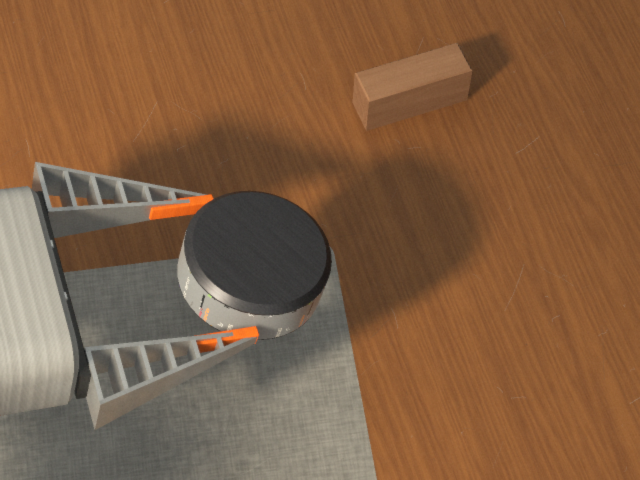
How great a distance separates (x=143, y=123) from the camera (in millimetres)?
1075

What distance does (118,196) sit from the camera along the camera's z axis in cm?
90.1

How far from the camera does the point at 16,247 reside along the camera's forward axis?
834mm

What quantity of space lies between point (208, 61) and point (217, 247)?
0.857ft

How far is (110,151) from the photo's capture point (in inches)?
41.84

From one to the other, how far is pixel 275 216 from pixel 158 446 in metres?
0.165

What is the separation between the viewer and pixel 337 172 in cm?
105.9

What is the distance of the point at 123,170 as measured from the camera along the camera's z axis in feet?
3.461

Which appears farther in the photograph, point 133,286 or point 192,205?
point 133,286

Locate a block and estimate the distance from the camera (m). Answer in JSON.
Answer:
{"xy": [411, 86], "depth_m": 1.053}

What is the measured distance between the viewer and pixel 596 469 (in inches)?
37.52

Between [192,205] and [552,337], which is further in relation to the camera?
[552,337]

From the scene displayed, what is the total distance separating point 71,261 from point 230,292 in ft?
0.630

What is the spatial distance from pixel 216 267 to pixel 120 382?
0.290 feet

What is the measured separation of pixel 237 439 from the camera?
957 millimetres

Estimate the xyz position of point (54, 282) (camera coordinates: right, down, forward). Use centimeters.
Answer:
(-14.0, 2.2, 82.7)

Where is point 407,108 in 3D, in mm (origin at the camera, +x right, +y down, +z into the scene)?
(60, -90, 1071)
